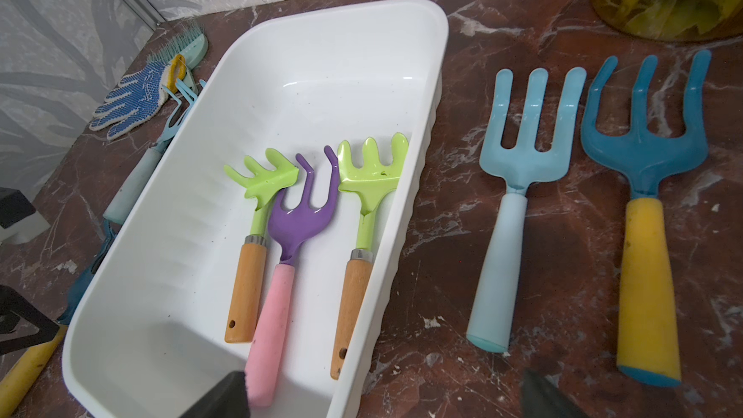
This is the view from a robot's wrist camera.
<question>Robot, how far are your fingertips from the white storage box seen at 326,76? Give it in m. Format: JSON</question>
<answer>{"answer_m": 0.329}</answer>
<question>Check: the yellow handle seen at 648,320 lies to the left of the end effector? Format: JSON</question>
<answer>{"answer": false}</answer>
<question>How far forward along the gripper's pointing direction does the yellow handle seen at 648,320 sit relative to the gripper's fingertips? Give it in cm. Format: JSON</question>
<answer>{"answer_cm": 5.7}</answer>
